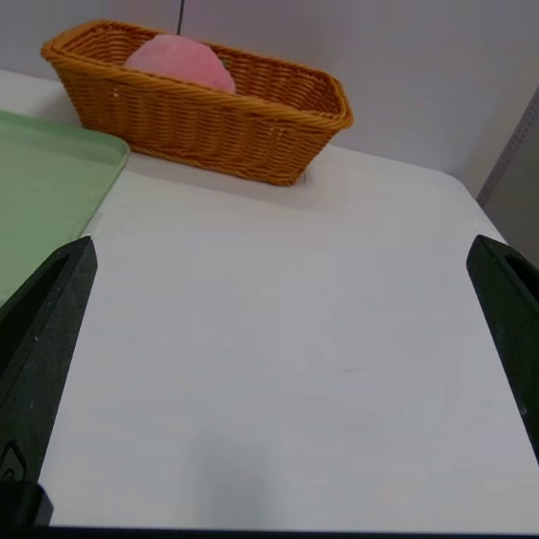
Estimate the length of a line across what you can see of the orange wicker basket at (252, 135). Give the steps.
Actual span ≈ 25.9 cm
Edges: (55, 69), (333, 135)
Span in pixels = √((333 - 55)² + (135 - 69)²) = 286 px
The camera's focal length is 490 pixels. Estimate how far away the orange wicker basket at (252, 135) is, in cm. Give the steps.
Distance = focal length × actual span / span in pixels = 490 × 25.9 / 286 = 44.4 cm
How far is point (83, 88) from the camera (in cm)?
44.5
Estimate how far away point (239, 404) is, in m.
0.265
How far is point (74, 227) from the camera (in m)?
0.360
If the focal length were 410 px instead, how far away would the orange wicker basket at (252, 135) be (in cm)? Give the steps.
Distance = focal length × actual span / span in pixels = 410 × 25.9 / 286 = 37.1 cm
